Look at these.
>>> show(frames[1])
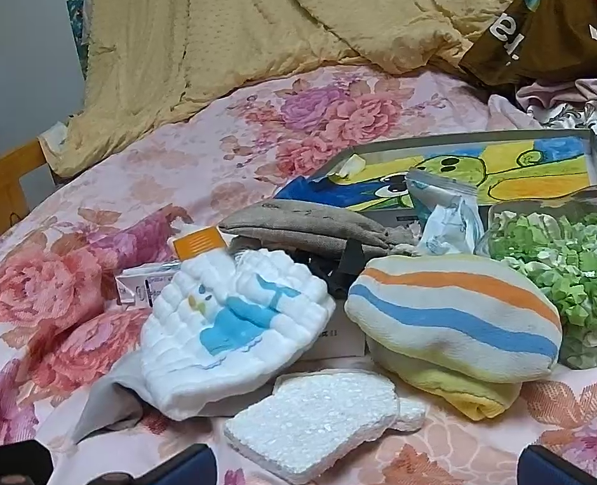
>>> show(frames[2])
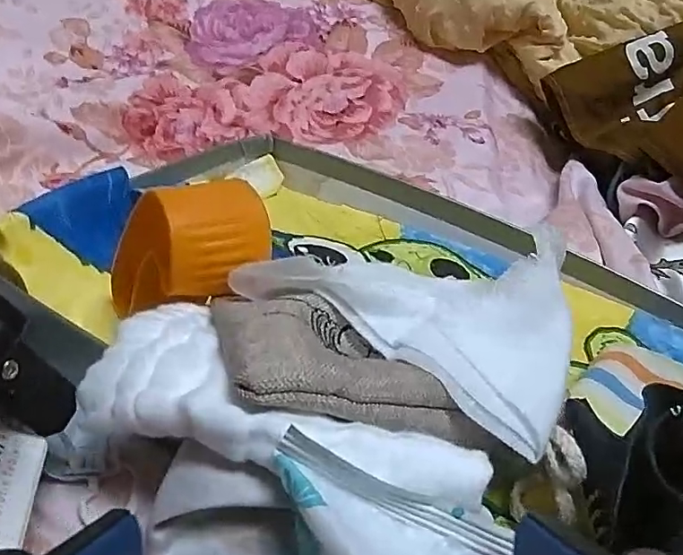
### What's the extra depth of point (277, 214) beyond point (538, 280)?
20.0 cm.

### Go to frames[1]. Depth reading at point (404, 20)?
93.5 cm.

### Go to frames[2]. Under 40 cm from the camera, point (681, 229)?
No.

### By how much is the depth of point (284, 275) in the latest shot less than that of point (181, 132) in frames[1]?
69.7 cm.

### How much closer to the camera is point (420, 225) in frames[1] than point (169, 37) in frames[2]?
21.2 cm.

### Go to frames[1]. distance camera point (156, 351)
28.0 cm.

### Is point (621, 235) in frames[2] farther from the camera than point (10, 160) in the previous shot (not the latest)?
No.

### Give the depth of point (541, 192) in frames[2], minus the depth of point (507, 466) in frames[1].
34.9 cm.

